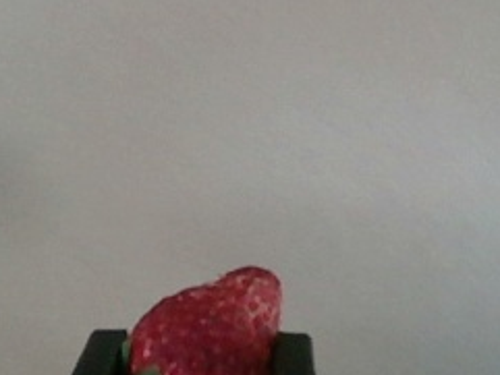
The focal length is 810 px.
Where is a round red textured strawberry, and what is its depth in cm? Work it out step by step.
Location: (198, 351)
Opposite edges: (128, 359), (268, 373)
Size in pixels = √((268 − 128)² + (373 − 359)²) = 141 px
True size ≈ 2.6 cm
Distance from the camera = focal length × true size / size in pixels = 810 × 2.6 / 141 = 14.9 cm
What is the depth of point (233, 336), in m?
0.148
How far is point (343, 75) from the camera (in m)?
0.337
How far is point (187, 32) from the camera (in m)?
0.327
